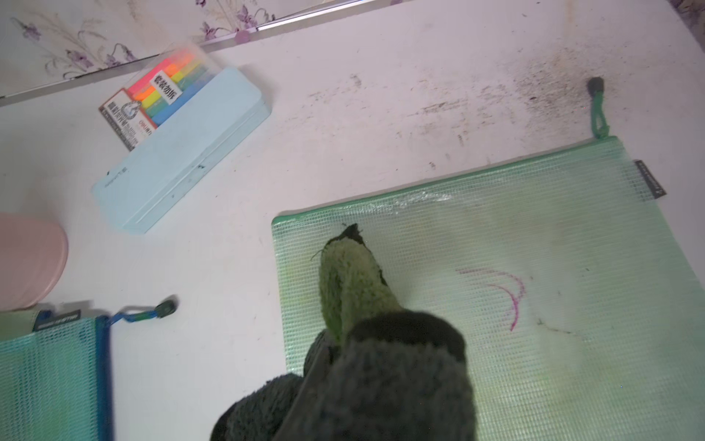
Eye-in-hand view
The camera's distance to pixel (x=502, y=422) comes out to one hundred ninety millimetres.
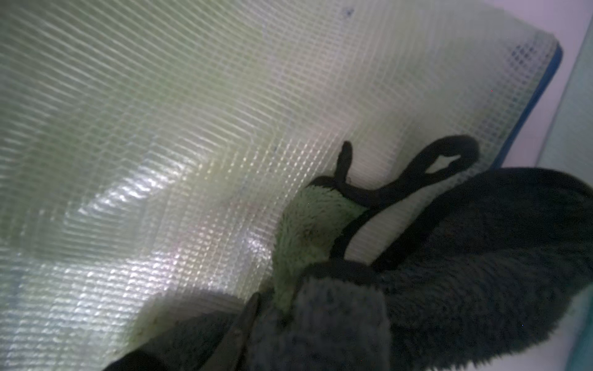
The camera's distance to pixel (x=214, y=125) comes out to eighty-eight millimetres.
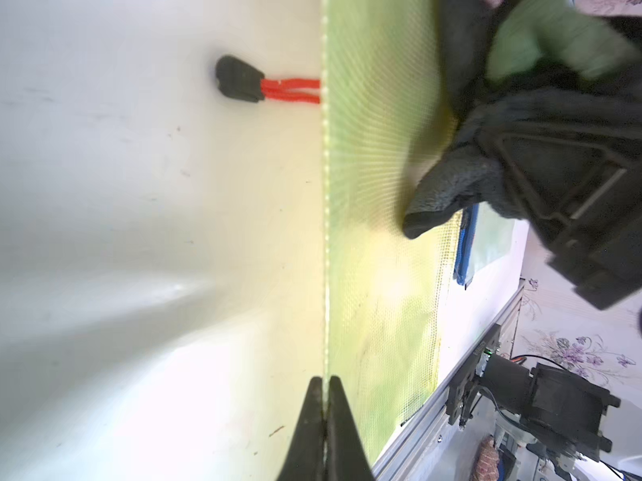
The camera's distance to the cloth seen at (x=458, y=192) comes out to one hundred sixty-seven millimetres.
